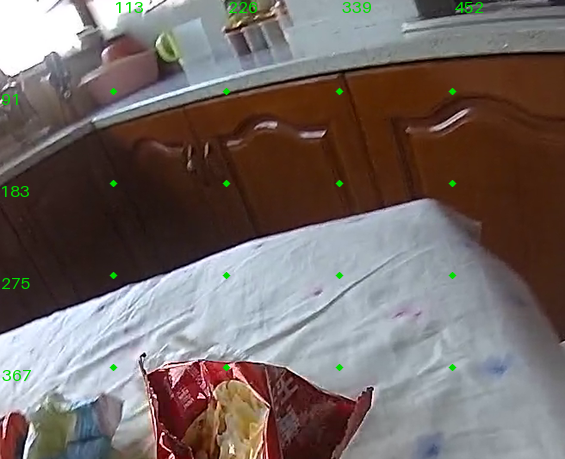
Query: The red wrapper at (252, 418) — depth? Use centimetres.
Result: 12 cm
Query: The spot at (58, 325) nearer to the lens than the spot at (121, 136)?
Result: yes
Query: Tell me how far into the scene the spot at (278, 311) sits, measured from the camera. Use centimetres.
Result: 39 cm
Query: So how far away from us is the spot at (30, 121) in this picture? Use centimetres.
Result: 168 cm
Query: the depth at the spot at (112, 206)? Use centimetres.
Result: 153 cm
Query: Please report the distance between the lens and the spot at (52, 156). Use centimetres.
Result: 142 cm
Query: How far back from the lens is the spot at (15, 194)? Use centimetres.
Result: 135 cm
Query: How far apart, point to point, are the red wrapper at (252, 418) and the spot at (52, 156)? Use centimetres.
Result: 148 cm
